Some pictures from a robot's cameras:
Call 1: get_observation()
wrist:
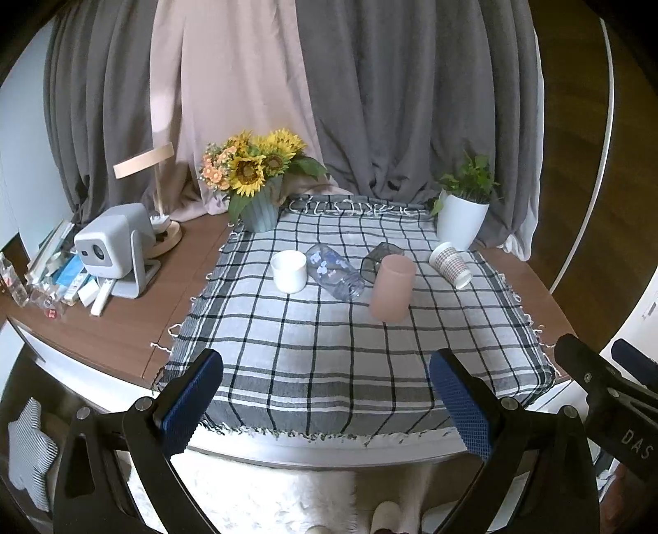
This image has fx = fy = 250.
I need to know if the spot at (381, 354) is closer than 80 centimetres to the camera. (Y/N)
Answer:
Y
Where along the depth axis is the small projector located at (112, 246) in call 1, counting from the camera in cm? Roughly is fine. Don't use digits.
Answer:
thirty-seven centimetres
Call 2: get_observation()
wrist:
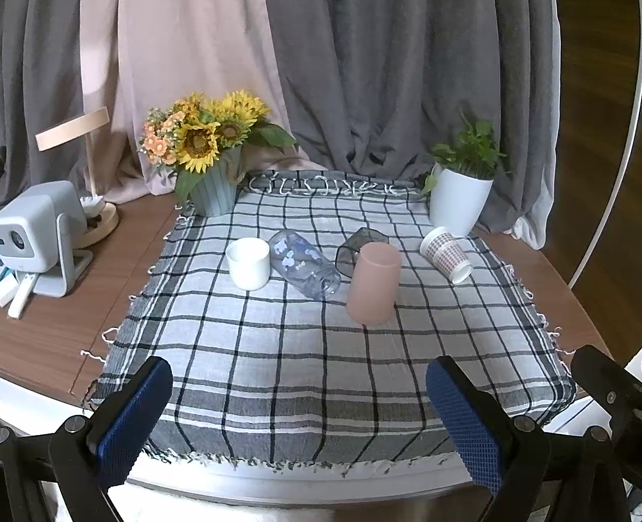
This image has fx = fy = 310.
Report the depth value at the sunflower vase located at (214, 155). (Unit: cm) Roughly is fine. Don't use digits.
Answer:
fifty centimetres
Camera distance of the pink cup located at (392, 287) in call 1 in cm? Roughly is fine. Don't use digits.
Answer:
forty centimetres
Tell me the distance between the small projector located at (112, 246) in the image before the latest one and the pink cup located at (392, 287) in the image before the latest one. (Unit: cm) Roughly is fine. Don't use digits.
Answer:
fifty-three centimetres
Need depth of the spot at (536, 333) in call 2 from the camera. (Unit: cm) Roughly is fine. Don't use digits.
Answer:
forty-four centimetres
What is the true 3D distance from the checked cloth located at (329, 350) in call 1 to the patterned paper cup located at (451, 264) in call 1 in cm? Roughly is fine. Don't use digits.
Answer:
thirty-two centimetres
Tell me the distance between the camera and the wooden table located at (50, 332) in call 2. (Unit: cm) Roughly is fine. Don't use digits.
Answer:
thirty-six centimetres
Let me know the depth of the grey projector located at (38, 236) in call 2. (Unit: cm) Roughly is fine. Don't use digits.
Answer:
thirty-five centimetres
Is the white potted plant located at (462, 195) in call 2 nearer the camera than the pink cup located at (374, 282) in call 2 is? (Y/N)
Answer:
N
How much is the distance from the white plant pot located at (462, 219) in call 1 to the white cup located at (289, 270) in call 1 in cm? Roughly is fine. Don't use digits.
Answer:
forty-six centimetres
